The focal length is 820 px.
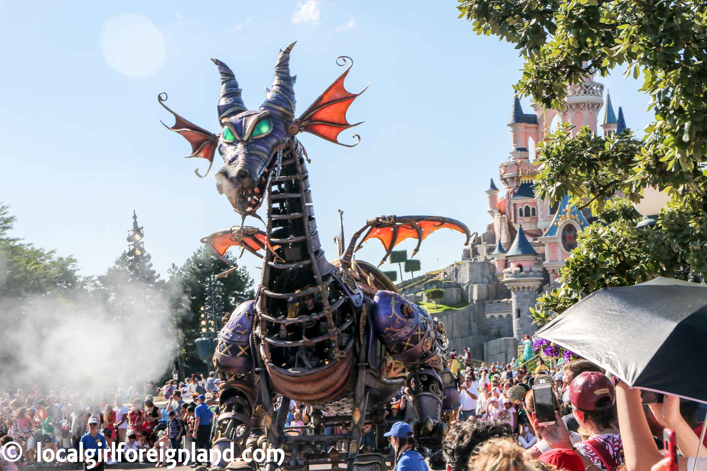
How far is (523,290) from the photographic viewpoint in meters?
57.9

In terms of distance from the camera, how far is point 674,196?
7.44m

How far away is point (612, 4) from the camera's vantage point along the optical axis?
288 inches

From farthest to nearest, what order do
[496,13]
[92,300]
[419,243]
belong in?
1. [92,300]
2. [419,243]
3. [496,13]

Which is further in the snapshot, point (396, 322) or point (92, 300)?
point (92, 300)

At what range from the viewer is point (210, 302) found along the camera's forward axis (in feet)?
114

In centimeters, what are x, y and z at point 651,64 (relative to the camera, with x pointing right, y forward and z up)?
(220, 605, 126)

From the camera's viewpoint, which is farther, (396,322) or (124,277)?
(124,277)

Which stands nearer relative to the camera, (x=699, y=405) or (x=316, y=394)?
(x=699, y=405)

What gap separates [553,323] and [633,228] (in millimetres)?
4104

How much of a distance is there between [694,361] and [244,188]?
3922 mm

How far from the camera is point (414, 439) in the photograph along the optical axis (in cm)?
633

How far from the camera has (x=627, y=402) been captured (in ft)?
10.8

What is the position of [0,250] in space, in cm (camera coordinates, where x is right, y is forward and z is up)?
(-1732, 4016, -75)

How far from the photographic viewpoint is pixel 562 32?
7137mm

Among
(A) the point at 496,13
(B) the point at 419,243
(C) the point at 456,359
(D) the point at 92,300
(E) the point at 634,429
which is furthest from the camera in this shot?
(D) the point at 92,300

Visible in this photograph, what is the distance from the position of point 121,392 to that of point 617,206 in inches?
648

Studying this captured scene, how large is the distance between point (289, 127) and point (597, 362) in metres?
4.28

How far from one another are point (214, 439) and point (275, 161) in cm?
265

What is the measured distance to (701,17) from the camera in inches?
276

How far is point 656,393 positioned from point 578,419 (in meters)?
0.64

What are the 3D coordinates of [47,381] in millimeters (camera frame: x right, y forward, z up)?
(-12353, 33094, -5906)

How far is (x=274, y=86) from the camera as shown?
7.14 metres
